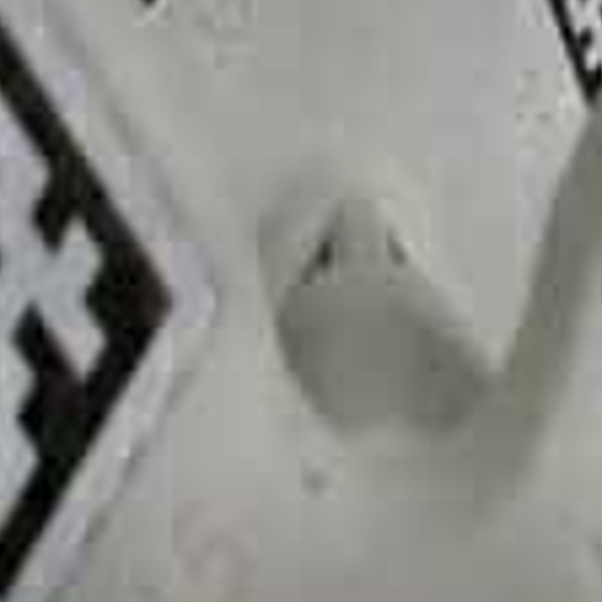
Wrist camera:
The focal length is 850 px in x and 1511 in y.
### What distance separates the spot at (524, 88) from the camera, in inches?
5.6

### What distance separates the spot at (314, 115) from the camera, in inches?
5.6

### What distance separates the spot at (486, 540) from the camera, in inches?
2.2

### What distance separates the spot at (233, 147) from the camera, in inches?
5.6

### What distance separates the spot at (550, 34) from the camera, in inches?
5.5

